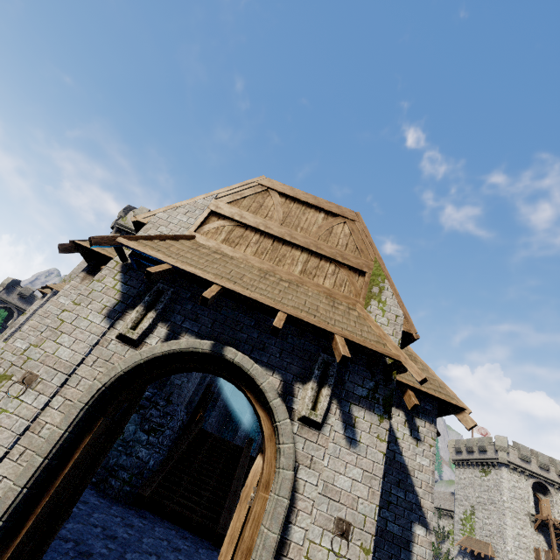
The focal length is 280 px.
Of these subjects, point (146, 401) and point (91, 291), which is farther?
point (146, 401)

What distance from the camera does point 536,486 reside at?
37844 millimetres

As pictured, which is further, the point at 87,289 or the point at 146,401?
the point at 146,401

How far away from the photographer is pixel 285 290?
5871 mm

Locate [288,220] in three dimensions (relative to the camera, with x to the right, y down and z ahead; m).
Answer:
(0.22, -1.59, 7.56)

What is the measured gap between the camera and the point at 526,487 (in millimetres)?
36500

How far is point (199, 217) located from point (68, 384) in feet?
14.2

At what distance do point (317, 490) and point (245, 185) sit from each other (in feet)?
23.3

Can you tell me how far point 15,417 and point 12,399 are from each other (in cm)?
30

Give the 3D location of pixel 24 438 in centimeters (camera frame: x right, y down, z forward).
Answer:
(-380, 237, 417)

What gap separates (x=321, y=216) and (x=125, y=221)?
35.4 meters

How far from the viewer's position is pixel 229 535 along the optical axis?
4402 mm

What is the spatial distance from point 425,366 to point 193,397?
12201 mm

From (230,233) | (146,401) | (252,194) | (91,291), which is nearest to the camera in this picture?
(91,291)

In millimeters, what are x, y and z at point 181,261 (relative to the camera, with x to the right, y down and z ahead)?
(-1929, -369, 5488)

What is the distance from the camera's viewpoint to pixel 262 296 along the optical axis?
209 inches

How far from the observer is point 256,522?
13.5 ft

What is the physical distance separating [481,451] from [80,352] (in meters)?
54.2

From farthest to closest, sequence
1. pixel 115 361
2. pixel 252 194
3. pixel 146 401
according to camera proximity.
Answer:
pixel 146 401
pixel 252 194
pixel 115 361

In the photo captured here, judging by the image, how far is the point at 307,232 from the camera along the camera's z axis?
293 inches

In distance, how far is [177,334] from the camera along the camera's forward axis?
17.6 ft

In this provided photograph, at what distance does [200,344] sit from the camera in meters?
5.08

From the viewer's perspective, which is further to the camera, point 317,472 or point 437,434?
point 437,434
